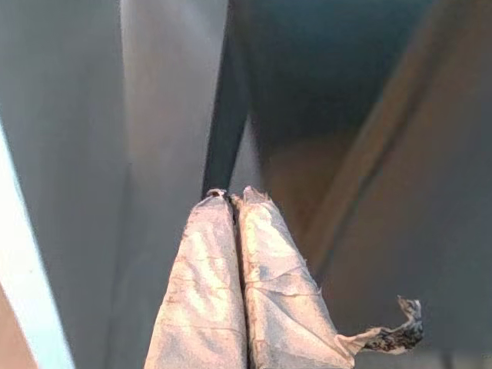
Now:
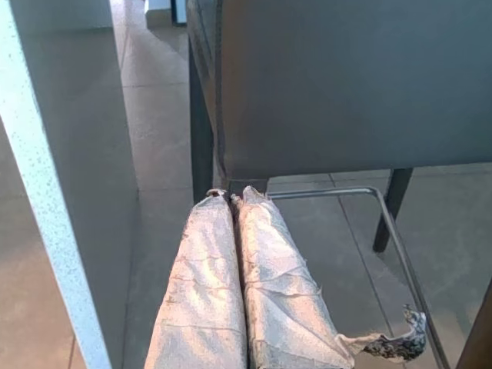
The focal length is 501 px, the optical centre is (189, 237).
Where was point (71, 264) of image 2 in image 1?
[56, 345]
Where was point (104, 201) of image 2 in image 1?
[97, 226]
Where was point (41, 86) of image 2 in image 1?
[31, 156]
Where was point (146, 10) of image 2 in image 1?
out of view
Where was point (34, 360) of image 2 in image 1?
out of view
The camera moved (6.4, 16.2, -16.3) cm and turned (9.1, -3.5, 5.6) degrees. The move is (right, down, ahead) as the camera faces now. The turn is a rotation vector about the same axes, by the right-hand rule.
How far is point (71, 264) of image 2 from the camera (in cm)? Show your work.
Match in image 1: (56, 345)
Lens distortion: small
Corrected for the turn = (56, 345) rotated by (-9.1, 3.5, -5.6) degrees = (98, 441)
Shift in y = 441 - 264 = 177 px
Pixels from centre = 441 - 237 = 204 px
Depth = (focal length * move down - pixels from centre * move ahead) / shift = (501 * 16.2 - 204 * (-16.3)) / 177 = (8116.2 - (-3325.2)) / 177 = 11441.4 / 177 = 64.6 cm
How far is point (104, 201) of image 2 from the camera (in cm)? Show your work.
Match in image 1: (97, 226)
Lens distortion: small
Corrected for the turn = (97, 226) rotated by (-9.1, 3.5, -5.6) degrees = (131, 313)
Shift in y = 313 - 201 = 112 px
Pixels from centre = 313 - 237 = 76 px
Depth = (focal length * move down - pixels from centre * move ahead) / shift = (501 * 16.2 - 76 * (-16.3)) / 112 = (8116.2 - (-1238.8)) / 112 = 9355 / 112 = 83.5 cm
